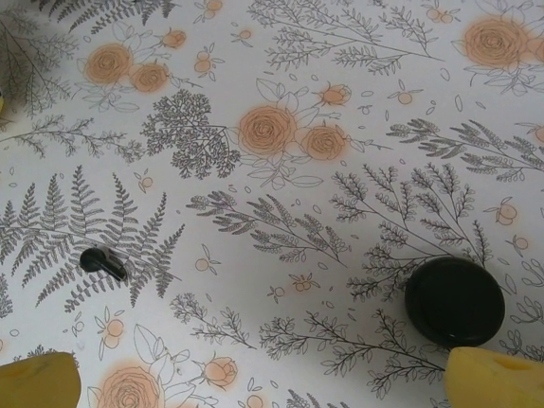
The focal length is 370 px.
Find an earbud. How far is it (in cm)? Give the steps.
Position in the image: (94, 260)
Edges: (81, 257), (124, 268)
Size in pixels = √((124 - 81)² + (268 - 257)²) = 44 px
Actual size ≈ 2.8 cm
Depth = focal length × actual size / size in pixels = 370 × 2.8 / 44 = 23.5 cm
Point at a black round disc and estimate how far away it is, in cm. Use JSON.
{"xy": [454, 298], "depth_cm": 19.5}
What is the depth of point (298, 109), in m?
0.263
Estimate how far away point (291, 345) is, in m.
0.215
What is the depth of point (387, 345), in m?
0.209
